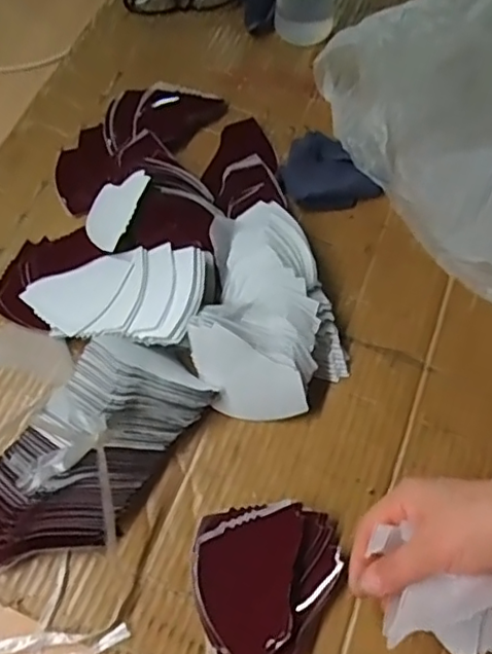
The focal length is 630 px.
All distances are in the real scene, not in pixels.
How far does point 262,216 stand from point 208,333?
0.130 metres

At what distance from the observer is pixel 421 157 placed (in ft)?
1.979

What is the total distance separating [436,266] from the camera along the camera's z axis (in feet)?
1.885

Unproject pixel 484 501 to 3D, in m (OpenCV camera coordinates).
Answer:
(0.139, 0.102, 0.380)

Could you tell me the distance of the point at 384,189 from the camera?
23.75 inches

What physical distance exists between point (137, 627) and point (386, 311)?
32.0cm

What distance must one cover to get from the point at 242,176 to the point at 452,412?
0.288 meters

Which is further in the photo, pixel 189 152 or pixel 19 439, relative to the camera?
pixel 189 152

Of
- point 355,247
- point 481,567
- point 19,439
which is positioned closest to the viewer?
point 481,567

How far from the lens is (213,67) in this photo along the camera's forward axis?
686mm

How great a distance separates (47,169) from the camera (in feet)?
2.083

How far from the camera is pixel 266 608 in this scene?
43.6 centimetres

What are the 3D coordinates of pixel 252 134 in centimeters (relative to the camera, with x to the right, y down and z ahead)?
(0.7, -19.4, 62.9)

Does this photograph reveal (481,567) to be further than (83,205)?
No

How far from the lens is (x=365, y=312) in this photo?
56.0cm

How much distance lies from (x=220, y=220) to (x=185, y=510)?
0.240 m

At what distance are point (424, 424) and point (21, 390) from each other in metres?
0.333

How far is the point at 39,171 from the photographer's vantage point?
634 mm

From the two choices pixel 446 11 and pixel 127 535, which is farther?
pixel 446 11

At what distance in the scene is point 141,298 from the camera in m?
0.522

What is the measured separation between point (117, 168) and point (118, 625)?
39.8 cm

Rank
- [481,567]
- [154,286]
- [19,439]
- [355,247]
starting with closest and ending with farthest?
[481,567] < [19,439] < [154,286] < [355,247]

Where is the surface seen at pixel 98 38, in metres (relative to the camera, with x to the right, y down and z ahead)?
(-0.167, -0.326, 0.699)
